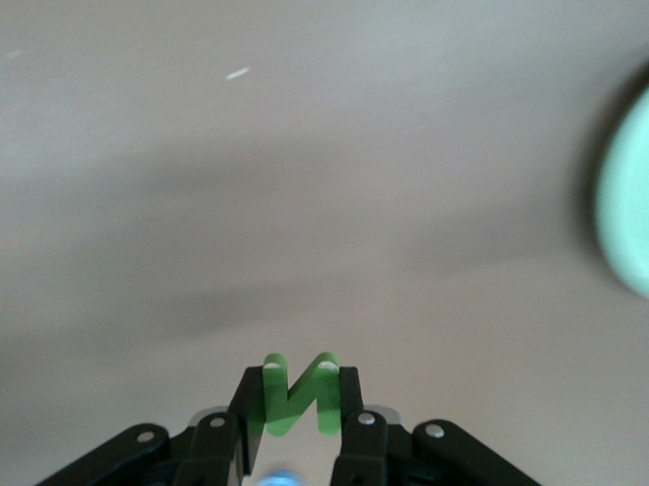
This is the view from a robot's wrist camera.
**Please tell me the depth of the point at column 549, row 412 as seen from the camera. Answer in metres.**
0.349 metres

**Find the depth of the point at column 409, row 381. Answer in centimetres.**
32.9 centimetres

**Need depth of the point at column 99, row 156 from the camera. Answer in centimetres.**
25.6 centimetres

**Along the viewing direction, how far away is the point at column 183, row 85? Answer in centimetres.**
24.5 centimetres

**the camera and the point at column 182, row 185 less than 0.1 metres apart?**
nope

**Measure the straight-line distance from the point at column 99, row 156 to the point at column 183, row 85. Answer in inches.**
2.9 inches

